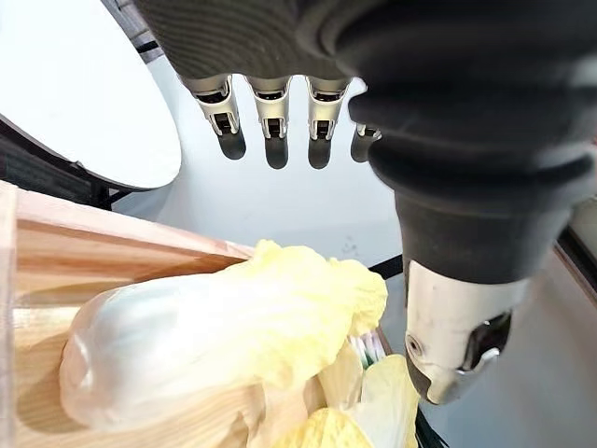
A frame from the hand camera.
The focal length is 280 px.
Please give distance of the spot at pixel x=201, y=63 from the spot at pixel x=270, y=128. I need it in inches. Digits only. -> 3.3
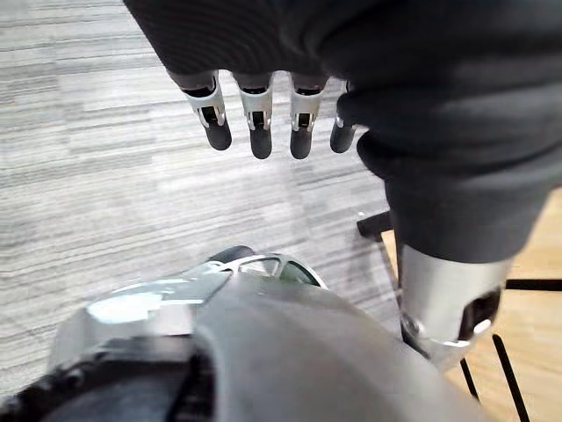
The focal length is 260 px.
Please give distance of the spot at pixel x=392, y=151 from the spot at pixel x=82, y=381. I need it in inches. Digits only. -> 4.8
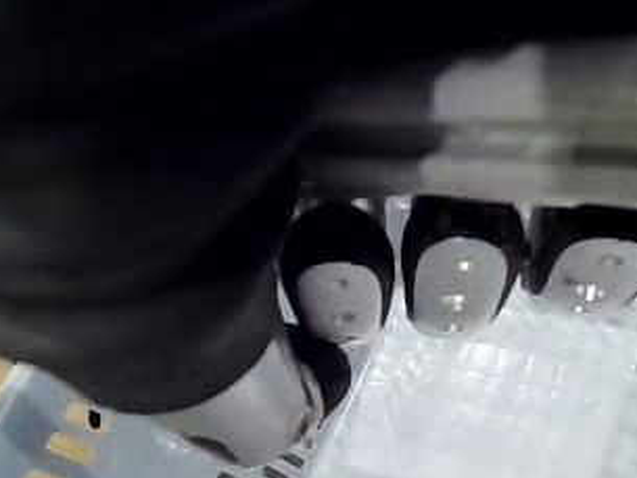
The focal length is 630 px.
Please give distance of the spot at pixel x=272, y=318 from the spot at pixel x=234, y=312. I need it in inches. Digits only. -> 0.5
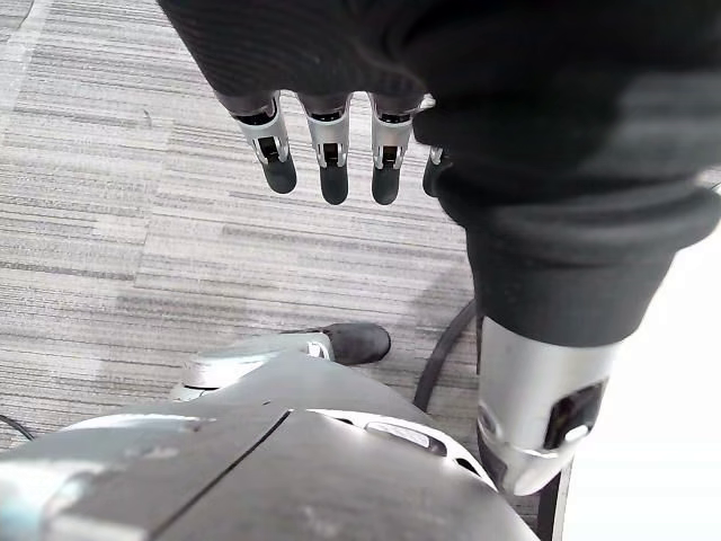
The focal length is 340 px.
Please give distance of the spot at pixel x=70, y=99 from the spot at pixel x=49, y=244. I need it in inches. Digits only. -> 10.4
